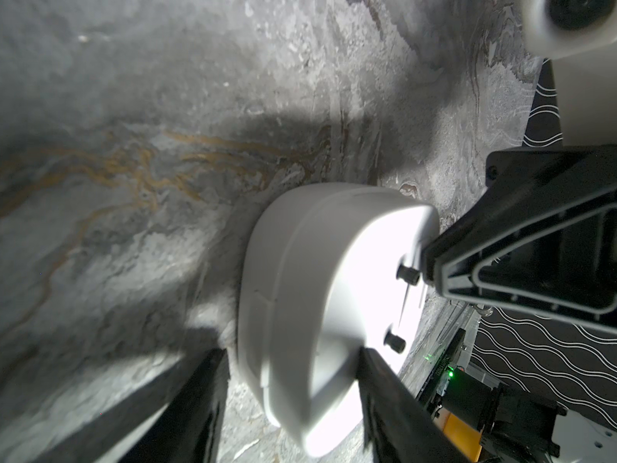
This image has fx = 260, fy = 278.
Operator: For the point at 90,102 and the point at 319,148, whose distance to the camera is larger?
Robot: Of the point at 90,102 and the point at 319,148, the one sitting further away is the point at 319,148.
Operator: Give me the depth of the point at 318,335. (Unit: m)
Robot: The distance between the lens and the point at 318,335 is 0.072 m.
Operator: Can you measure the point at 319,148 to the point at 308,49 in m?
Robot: Going straight from the point at 319,148 to the point at 308,49 covers 0.032 m.
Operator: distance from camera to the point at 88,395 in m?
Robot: The z-distance from the camera to the point at 88,395 is 0.067 m.
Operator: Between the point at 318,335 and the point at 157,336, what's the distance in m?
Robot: In the real scene, the point at 318,335 and the point at 157,336 are separated by 0.048 m, point to point.
